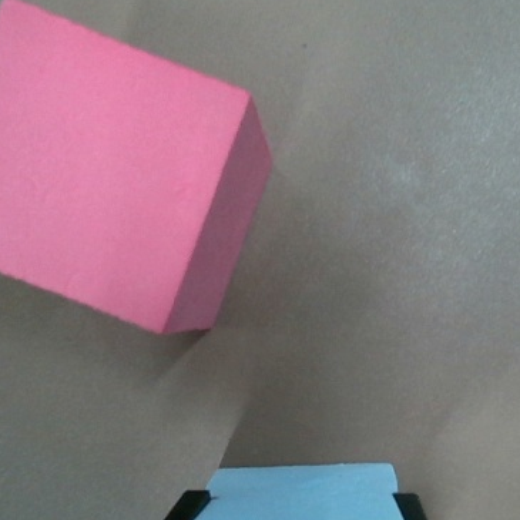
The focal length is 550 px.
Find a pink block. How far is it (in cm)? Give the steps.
Location: (107, 171)
Edges: (57, 293), (148, 54)
Apparent span = √((148 − 57)² + (293 − 54)²) = 256 px
Physical span ≈ 5.8 cm
Distance from the camera = focal length × physical span / apparent span = 550 × 5.8 / 256 = 12.5 cm
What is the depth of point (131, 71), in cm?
12.4
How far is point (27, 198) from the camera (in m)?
0.125
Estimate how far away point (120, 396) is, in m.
0.188
